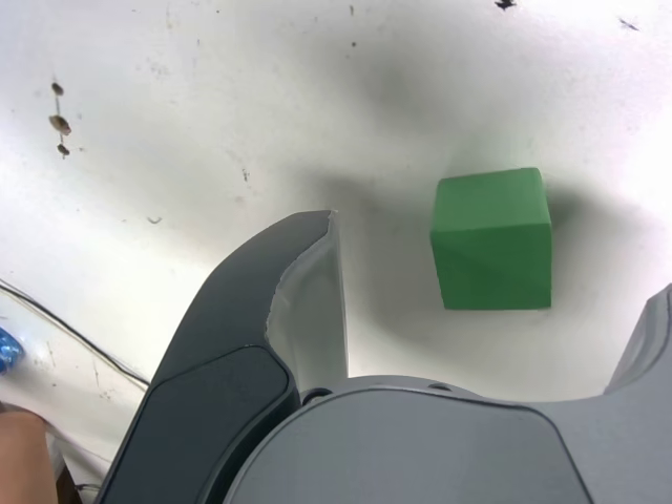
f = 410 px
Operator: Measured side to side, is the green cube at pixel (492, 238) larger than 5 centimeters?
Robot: No
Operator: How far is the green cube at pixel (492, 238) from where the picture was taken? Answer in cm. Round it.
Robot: 14 centimeters
